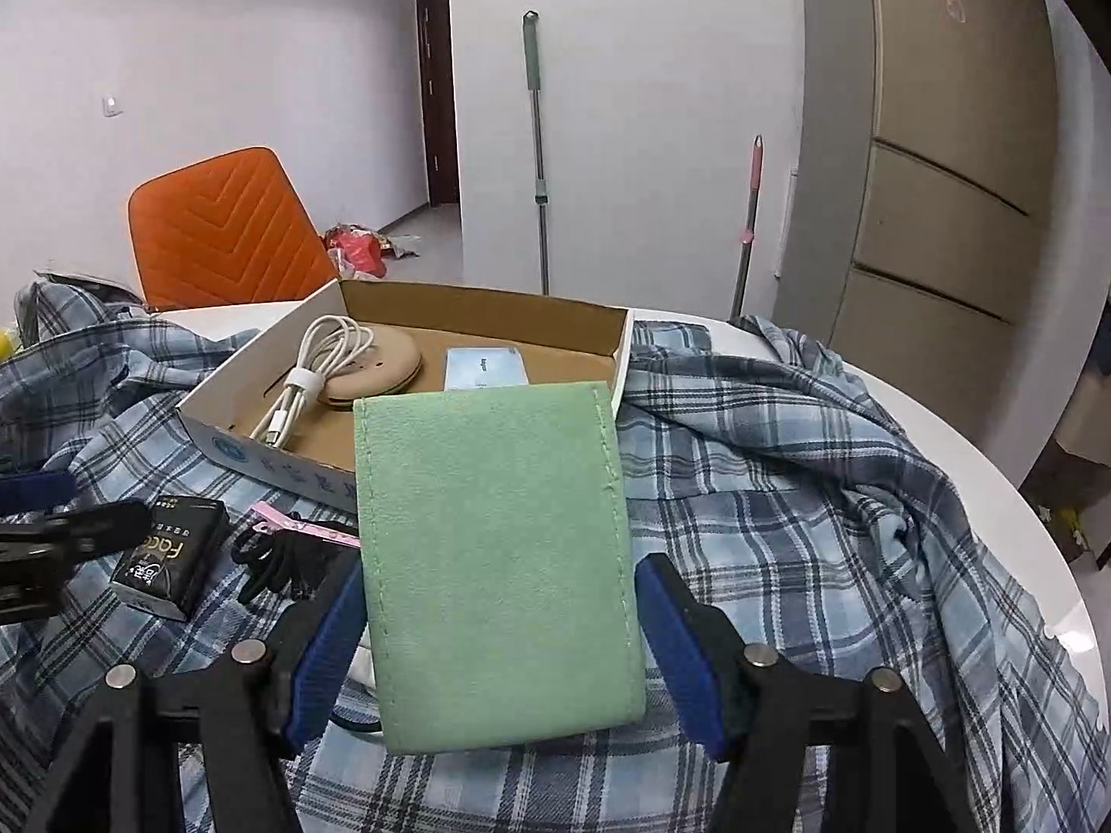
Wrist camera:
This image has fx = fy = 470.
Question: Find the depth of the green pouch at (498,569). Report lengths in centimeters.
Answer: 11.3 cm.

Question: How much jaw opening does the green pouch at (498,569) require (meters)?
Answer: 0.067 m.

